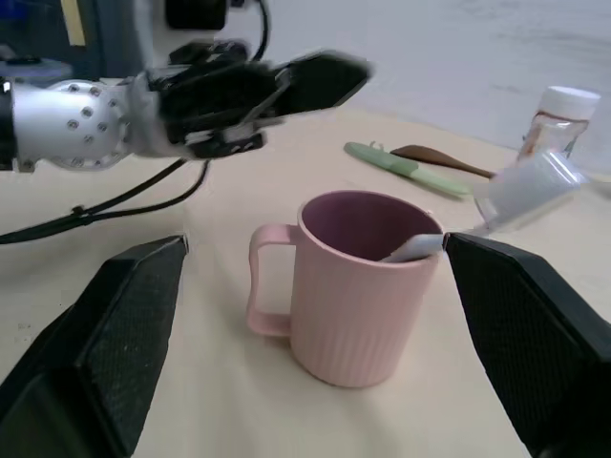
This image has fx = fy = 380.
Q: Which object, point (207, 407) or point (117, 334), has more distance to the camera?
1. point (207, 407) 2. point (117, 334)
A: 1
Q: How much more remote from the camera is the mug seen at (358, 287) than point (498, 251)?
1. 11 cm 2. 7 cm
A: 1
Q: Estimate depth: point (223, 391).
1. 21 cm 2. 34 cm 3. 54 cm 4. 13 cm
A: 1
Q: Depth to point (250, 398), please.
1. 81 cm 2. 41 cm 3. 11 cm 4. 21 cm
A: 4
Q: What's the straight distance from the mug seen at (358, 287) over to point (117, 334)?
1. 9 cm 2. 14 cm
A: 2
